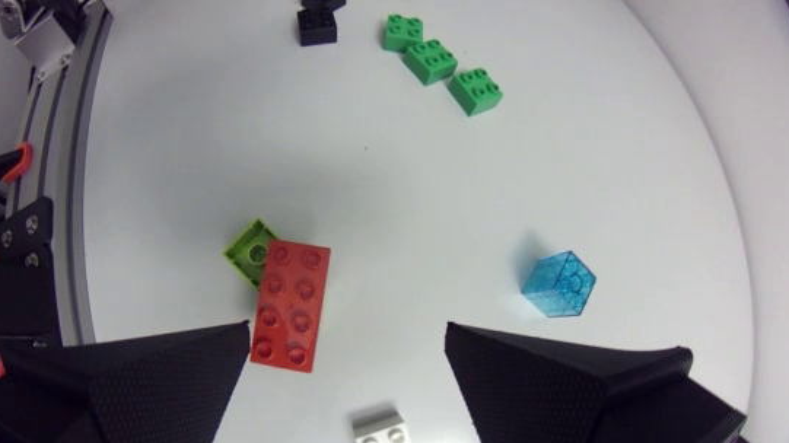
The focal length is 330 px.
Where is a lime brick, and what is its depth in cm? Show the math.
Position in the image: (251, 249)
Edge pixels: (238, 271), (274, 235)
Size in pixels = √((274 − 238)² + (271 − 235)²) = 51 px
Real size ≈ 3.1 cm
Distance = focal length × real size / size in pixels = 330 × 3.1 / 51 = 20.1 cm
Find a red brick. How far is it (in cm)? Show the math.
Position in the image: (288, 303)
Edge pixels: (279, 367), (299, 243)
Size in pixels = √((299 − 279)² + (367 − 243)²) = 126 px
Real size ≈ 6.2 cm
Distance = focal length × real size / size in pixels = 330 × 6.2 / 126 = 16.2 cm
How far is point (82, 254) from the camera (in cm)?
19.8
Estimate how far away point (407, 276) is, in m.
0.213
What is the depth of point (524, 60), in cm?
26.4
